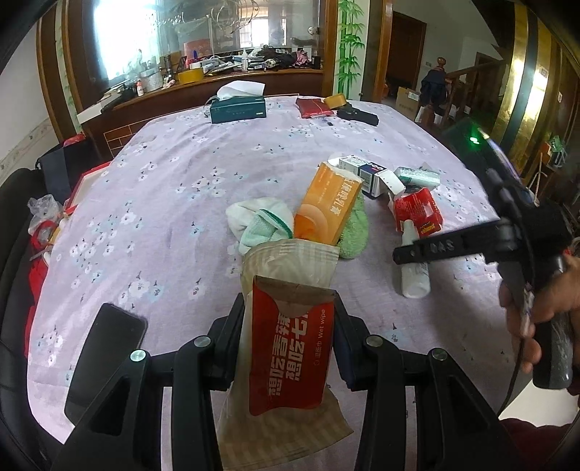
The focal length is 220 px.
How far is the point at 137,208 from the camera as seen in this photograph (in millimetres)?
295

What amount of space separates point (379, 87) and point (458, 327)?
1.043 metres

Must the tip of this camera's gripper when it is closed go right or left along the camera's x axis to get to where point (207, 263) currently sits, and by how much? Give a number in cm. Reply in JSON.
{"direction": "left", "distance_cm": 8.9}

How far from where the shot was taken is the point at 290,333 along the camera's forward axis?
0.089 metres

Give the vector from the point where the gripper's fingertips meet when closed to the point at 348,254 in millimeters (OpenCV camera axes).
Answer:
(60, -21, 87)

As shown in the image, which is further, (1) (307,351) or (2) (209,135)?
(2) (209,135)

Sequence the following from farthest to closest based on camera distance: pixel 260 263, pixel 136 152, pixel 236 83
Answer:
pixel 236 83, pixel 136 152, pixel 260 263

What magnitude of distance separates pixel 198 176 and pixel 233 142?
0.435ft

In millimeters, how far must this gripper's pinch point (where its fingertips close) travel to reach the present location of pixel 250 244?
80

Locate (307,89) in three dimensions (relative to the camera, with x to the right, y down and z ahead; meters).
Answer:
(0.082, -0.646, 0.791)

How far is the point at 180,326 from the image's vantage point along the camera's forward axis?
0.612ft

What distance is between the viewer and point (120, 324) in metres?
0.176

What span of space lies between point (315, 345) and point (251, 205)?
0.160m

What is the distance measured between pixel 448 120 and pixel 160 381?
139.02 inches

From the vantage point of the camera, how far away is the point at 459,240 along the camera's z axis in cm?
12.0

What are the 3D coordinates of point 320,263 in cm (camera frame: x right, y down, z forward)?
(1.5, 1.1, 10.7)

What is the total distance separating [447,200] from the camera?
0.312 m

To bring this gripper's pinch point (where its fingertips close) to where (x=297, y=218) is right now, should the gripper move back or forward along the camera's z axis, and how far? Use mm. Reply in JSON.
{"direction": "forward", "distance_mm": 81}

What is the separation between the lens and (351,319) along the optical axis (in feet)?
0.313

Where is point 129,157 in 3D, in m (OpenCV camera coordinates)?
(-0.386, -0.203, 0.413)

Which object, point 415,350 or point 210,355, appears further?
point 415,350

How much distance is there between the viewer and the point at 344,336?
85 mm

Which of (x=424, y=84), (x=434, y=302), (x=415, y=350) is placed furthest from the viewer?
(x=424, y=84)

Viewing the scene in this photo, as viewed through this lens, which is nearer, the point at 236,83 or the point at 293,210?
the point at 293,210

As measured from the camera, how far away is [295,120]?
504 millimetres

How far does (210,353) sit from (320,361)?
0.157 feet

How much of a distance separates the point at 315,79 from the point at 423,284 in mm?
920
